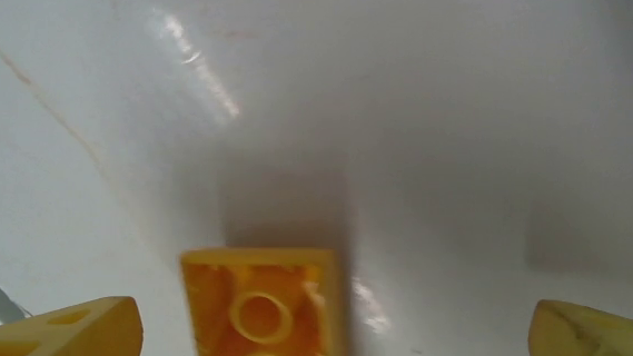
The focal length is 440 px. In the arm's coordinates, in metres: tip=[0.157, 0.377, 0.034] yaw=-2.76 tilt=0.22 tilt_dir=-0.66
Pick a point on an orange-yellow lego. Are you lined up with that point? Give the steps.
Orange-yellow lego: at (264, 305)
Spot straight below the gripper: (342, 286)
Gap right in the picture: about -0.017 m
Gap up in the picture: about -0.003 m
Picture right, in the arm's axes = (cos(yaw), sin(yaw)) = (cos(-2.76), sin(-2.76)) = (-0.928, -0.372)
Picture up, in the arm's axes = (-sin(yaw), cos(yaw)) = (0.372, -0.928)
Move = gap right * picture right + gap up * picture up = -0.017 * (-0.928, -0.372) + (-0.003) * (0.372, -0.928) = (0.015, 0.009) m
Target = tip + move = (0.157, 0.377) + (0.015, 0.009) = (0.172, 0.386) m
Distance to move = sqrt(0.015^2 + 0.009^2) = 0.017 m
Lined up (within 0.02 m)? 0.017 < 0.02, so yes
